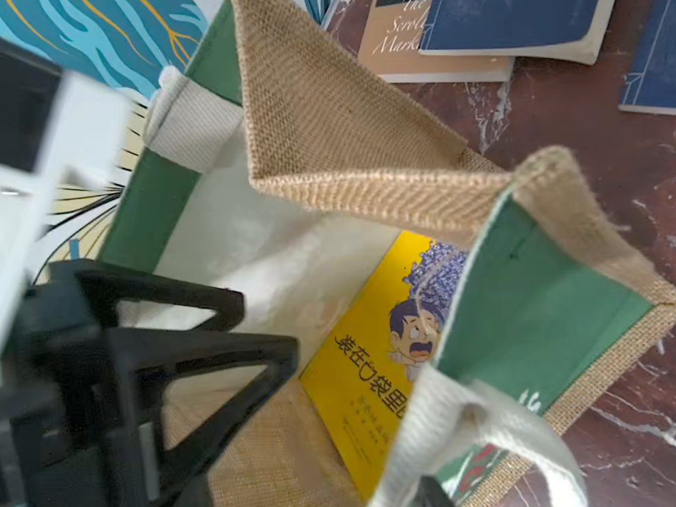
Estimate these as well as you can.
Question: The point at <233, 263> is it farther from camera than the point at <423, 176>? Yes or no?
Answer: yes

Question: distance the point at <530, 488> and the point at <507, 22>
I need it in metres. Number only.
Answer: 0.297

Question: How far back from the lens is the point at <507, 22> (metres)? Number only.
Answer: 0.331

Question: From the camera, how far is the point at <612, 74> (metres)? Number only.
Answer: 0.311

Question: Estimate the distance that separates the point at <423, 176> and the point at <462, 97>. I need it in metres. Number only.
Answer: 0.291

